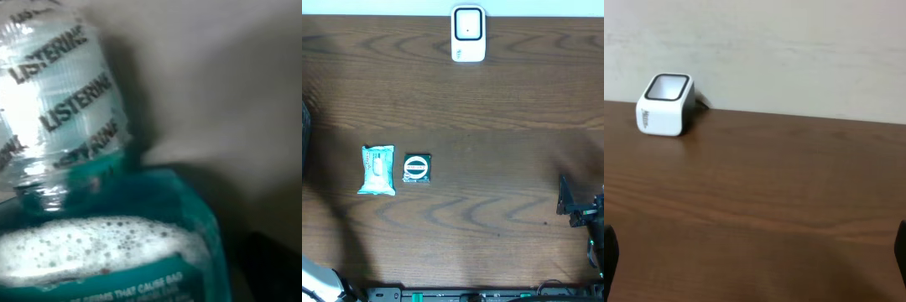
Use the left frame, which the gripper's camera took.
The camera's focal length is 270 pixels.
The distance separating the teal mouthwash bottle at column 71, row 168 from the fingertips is 4.2 centimetres.
